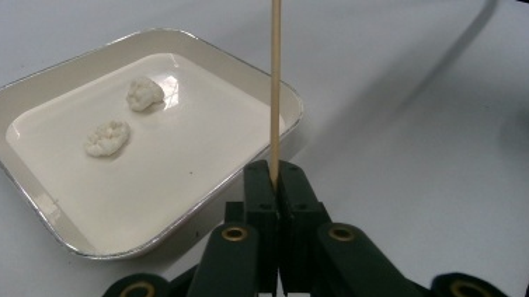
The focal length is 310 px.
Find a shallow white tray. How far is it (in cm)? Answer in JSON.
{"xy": [152, 182], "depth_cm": 16.2}
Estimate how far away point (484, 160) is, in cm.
18.1
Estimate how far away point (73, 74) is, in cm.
20.8
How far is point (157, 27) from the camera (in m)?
0.279
